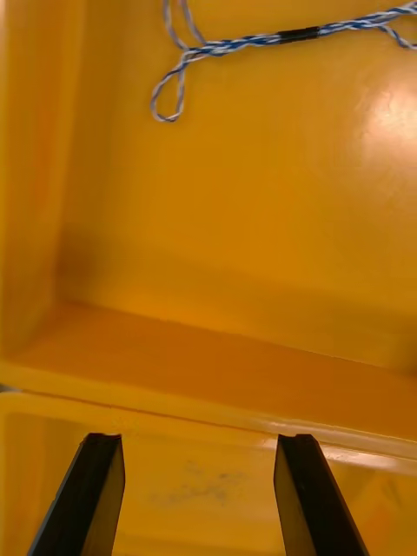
Input: Camera-to-point at (180,266) range?
[1] 2.2cm
[2] 10.4cm
[3] 4.8cm
[4] 22.3cm
Output: 4
Input: At what distance from the camera does the point at (22,424) appear?
[1] 22.3cm
[2] 15.1cm
Output: 1
Input: Camera-to-point at (115,28) range?
[1] 6.2cm
[2] 16.8cm
[3] 10.2cm
Output: 2
Input: distance from camera to the point at (145,53)?
[1] 8.3cm
[2] 4.0cm
[3] 17.2cm
Output: 3
Input: In this picture, how far from the camera is the point at (154,61)?
[1] 8.0cm
[2] 3.7cm
[3] 37.8cm
[4] 17.4cm
Output: 4
